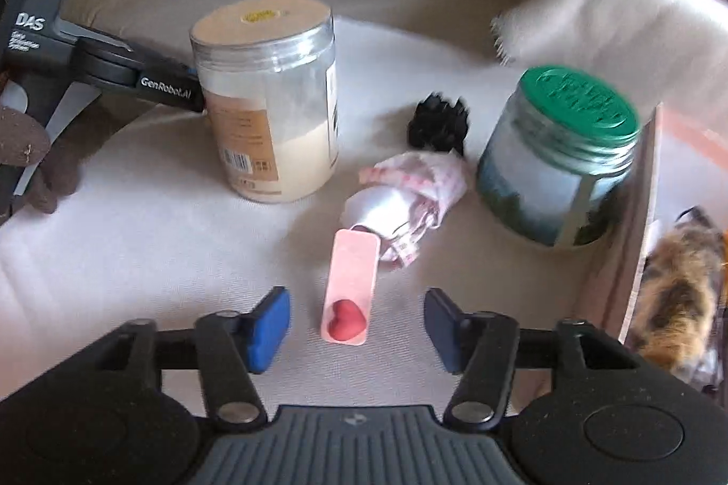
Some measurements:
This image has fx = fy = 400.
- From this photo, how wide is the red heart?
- Just about 17 mm.
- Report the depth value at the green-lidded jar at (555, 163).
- Close to 167 mm.
